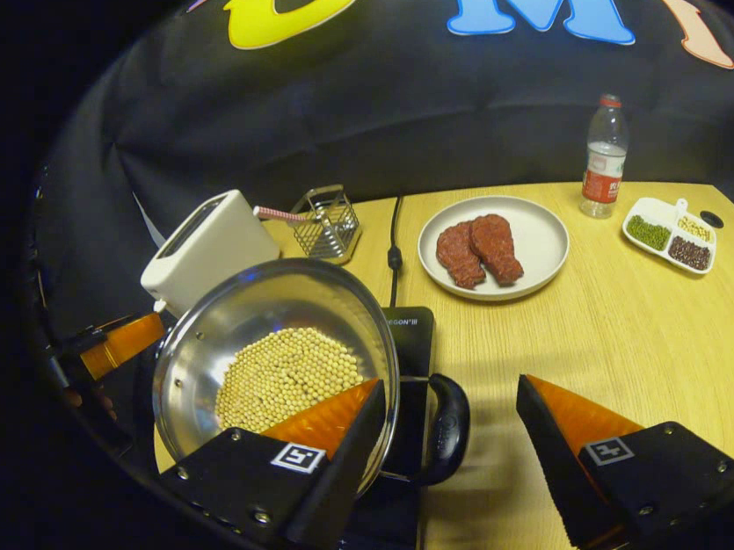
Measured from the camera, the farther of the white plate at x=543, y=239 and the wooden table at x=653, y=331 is the white plate.
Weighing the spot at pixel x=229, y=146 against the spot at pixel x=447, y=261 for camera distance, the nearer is the spot at pixel x=447, y=261.
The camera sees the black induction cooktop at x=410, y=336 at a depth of 23.9 centimetres.
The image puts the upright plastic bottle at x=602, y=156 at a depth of 25.3 centimetres.
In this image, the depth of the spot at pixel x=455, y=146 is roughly 43.7 centimetres.
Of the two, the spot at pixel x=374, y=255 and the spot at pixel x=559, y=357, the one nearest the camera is the spot at pixel x=559, y=357.
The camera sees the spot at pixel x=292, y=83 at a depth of 38.0 centimetres.
